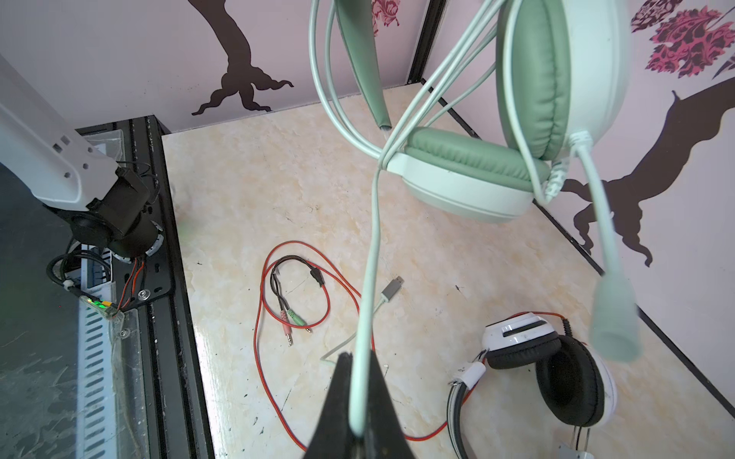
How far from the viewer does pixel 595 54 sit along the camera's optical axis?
0.414ft

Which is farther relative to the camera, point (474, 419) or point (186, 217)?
point (186, 217)

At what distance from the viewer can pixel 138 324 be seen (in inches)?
14.53

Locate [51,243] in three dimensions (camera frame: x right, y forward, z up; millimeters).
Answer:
(-486, 411, -40)

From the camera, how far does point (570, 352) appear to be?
343mm

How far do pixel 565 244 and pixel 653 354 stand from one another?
20.5cm

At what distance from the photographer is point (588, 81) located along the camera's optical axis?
5.14 inches

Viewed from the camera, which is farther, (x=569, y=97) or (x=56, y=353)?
(x=56, y=353)

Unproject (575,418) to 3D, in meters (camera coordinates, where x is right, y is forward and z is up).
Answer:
(0.277, 0.326, -0.238)

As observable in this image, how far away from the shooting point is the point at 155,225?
0.422 meters

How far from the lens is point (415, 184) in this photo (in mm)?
181

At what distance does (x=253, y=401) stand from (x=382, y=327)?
200mm

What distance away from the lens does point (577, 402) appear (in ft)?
1.060

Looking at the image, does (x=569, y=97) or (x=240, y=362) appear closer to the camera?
(x=569, y=97)

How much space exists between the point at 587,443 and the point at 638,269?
12.98 inches

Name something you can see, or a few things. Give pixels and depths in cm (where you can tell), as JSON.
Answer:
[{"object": "pale green cable", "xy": [371, 278]}, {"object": "table", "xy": [278, 179], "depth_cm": 53.5}]

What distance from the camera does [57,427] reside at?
304 millimetres

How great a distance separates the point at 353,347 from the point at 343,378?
0.340m
